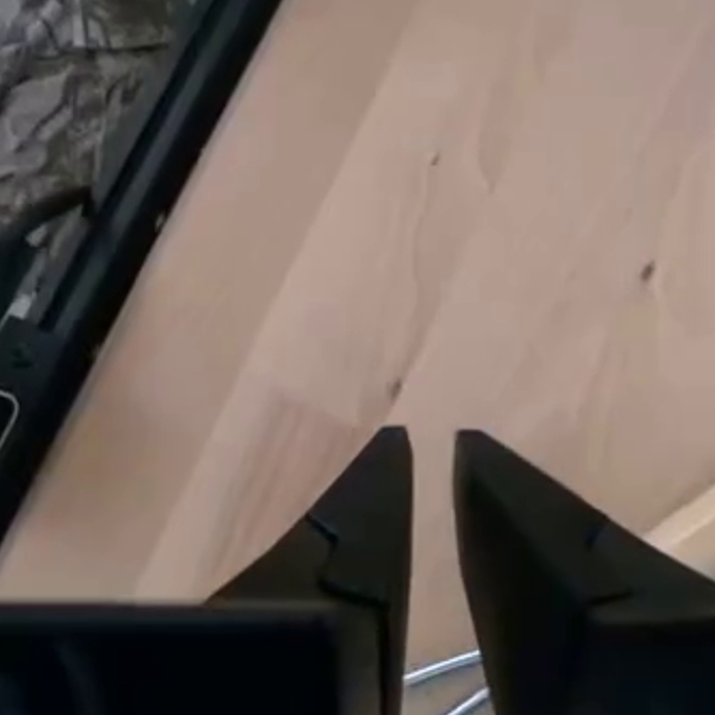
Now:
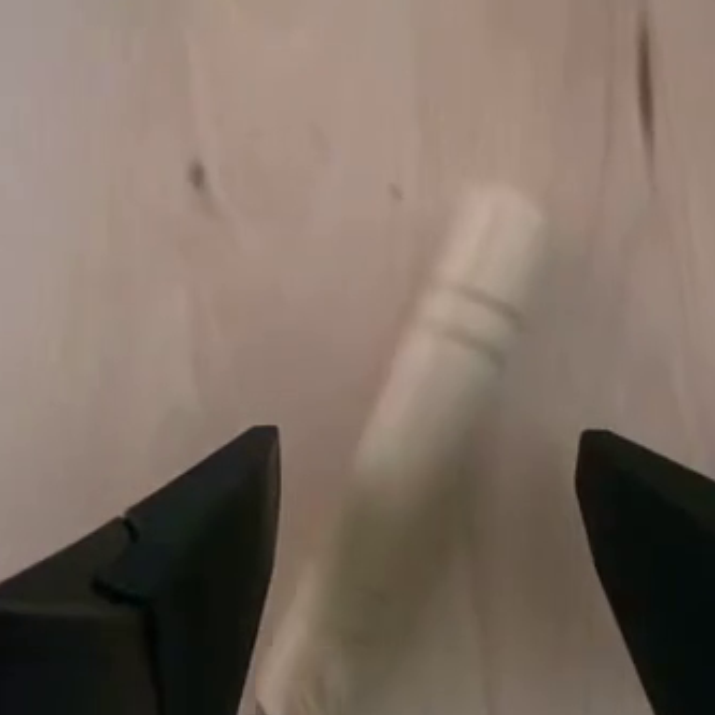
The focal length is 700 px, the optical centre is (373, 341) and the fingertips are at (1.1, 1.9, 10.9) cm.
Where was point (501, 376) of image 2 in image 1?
out of view
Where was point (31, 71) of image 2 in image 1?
[566, 150]
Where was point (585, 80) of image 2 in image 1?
out of view
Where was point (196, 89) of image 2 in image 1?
[673, 213]
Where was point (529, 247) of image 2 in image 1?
out of view
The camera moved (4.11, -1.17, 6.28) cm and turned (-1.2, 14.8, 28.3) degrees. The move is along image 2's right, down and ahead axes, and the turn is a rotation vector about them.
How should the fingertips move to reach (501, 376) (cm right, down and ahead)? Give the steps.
In image 1: out of view, so can't triangulate
Depth ≈ 12.6 cm
Right of the camera = (x − centre x) × depth / focal length = (501 − 373) × 12.6 / 700 = 2.3 cm
Down from the camera = (y − centre y) × depth / focal length = (376 − 341) × 12.6 / 700 = 0.6 cm
Offset = (right, down, depth) − fingertips = (2.3, 0.6, 12.6) − (1.1, 1.9, 10.9) = (1.2, -1.3, 1.7) cm
Between the fingers? no
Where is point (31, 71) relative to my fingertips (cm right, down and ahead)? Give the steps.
In image 1: (566, 150)
Lens distortion: small
Without the rotation = (566, 150) rotated by (1.2, -14.8, -28.3) degrees = (274, 114)
Parallax in x = 274 − 31 = 243 px
Pixels from centre = 274 − 373 = -99 px
Depth = (focal length × move right − pixels from centre × move ahead) / parallax = (700 × 4.11 − (-99) × 6.28) / 243 = (2877 − (-621.72)) / 243 = 3498.72 / 243 = 14.4 cm
Right of the camera = (x − centre x) × depth / focal length = (31 − 373) × 14.4 / 700 = -7.0 cm
Down from the camera = (y − centre y) × depth / focal length = (71 − 341) × 14.4 / 700 = -5.6 cm
Offset = (right, down, depth) − fingertips = (-7.0, -5.6, 14.4) − (1.1, 1.9, 10.9) = (-8.1, -7.5, 3.5) cm
Between the fingers? no
